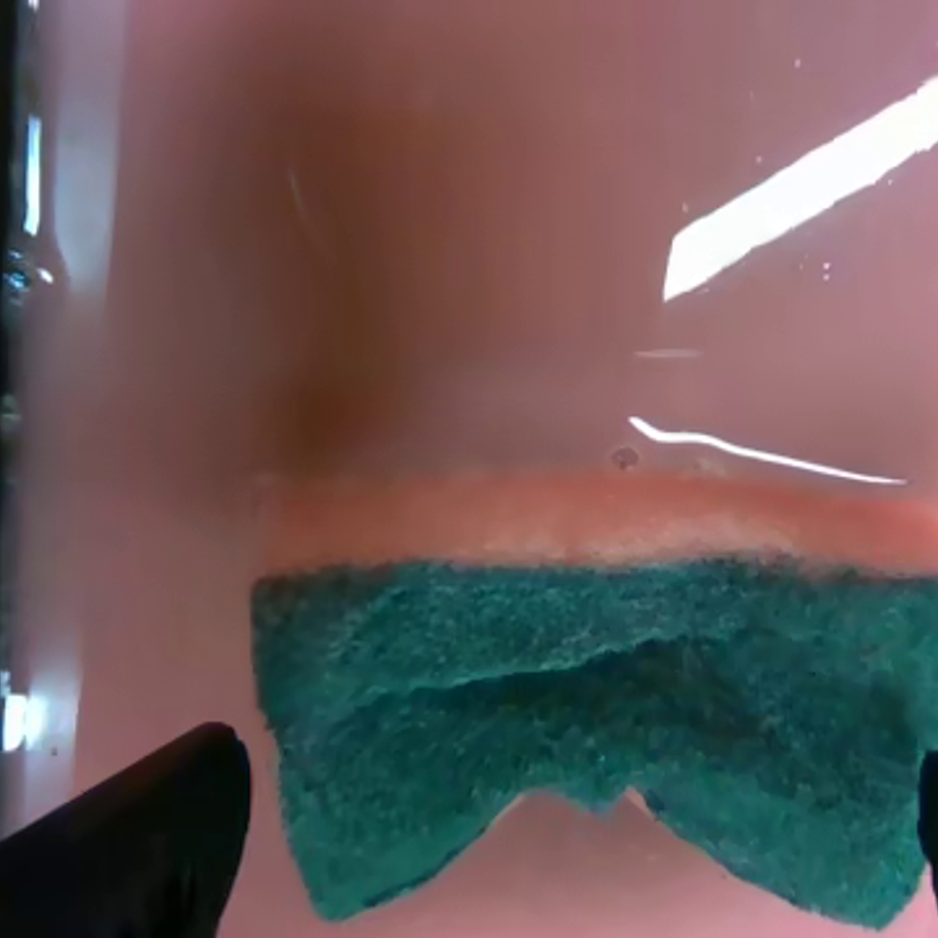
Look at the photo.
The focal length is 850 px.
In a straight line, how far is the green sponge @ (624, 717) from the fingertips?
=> 0.01 m
